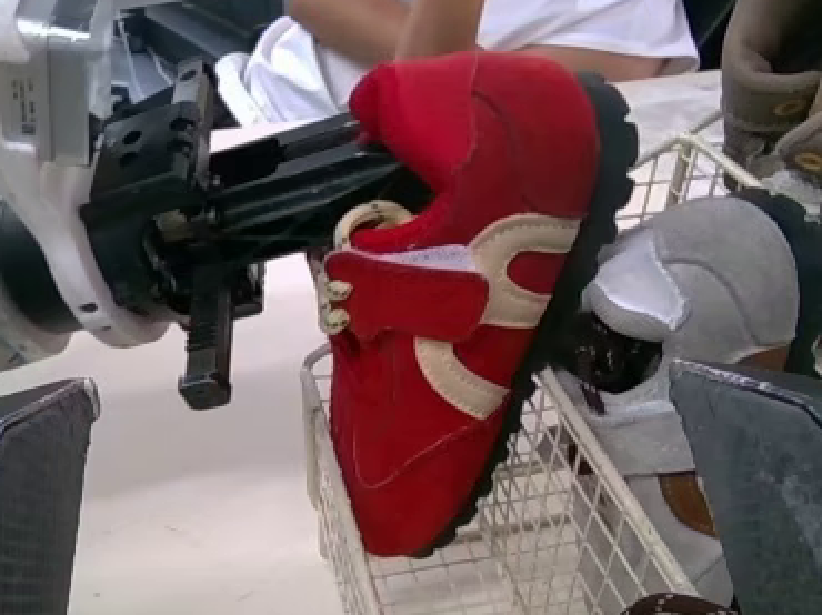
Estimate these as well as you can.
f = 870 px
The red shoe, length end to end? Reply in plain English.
Best guess, 0.135 meters.
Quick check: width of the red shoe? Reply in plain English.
I'd put it at 0.061 meters.
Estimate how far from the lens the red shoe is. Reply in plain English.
0.203 meters or so.
